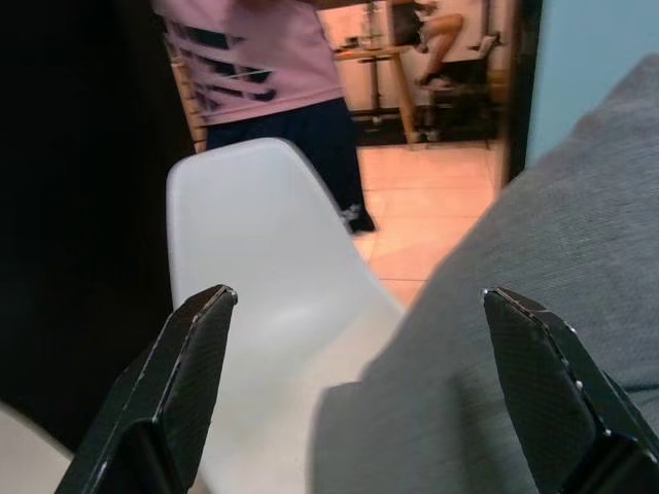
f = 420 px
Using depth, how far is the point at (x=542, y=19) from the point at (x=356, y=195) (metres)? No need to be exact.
0.48 metres

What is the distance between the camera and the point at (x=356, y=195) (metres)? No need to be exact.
0.97 metres

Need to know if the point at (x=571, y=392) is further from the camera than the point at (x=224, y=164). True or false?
false

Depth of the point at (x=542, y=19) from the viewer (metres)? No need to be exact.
0.65 metres

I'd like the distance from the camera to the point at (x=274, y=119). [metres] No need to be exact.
0.83 metres

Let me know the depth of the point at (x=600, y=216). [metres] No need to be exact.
0.13 metres

